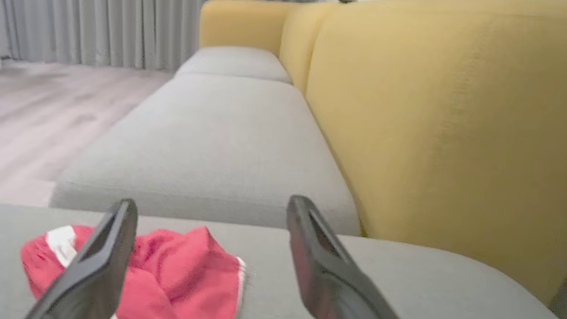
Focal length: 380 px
Operator: Okay, pixel column 62, row 213 versus pixel column 8, row 99: which one's closer to the camera?
Robot: Pixel column 62, row 213
Operator: Pixel column 62, row 213 to pixel column 281, row 62, how far?
Robot: 208.3 centimeters
Operator: Guess how far pixel column 185, row 158 is from the lens.
Robot: 70.9 centimeters
Operator: Which lies at a shorter distance from the camera: pixel column 114, row 26 or pixel column 378, row 10?
Robot: Pixel column 378, row 10
Operator: Which is the far one, pixel column 281, row 62 or pixel column 81, row 170?
Robot: Pixel column 281, row 62
Operator: If you measured straight from pixel column 81, row 170 to pixel column 378, row 10 with a ruler, what would you get?
Robot: 81.8 centimeters
